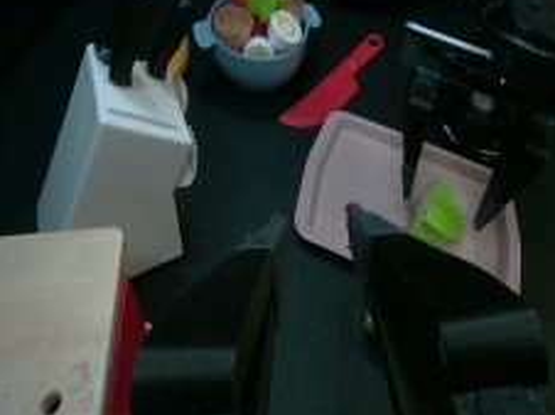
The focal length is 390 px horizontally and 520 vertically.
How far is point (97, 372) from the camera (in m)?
0.173
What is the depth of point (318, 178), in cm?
37.8
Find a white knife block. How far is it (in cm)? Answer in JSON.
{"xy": [119, 158], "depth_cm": 23.9}
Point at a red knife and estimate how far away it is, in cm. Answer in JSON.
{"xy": [335, 79], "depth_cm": 46.2}
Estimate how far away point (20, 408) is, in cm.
16.3
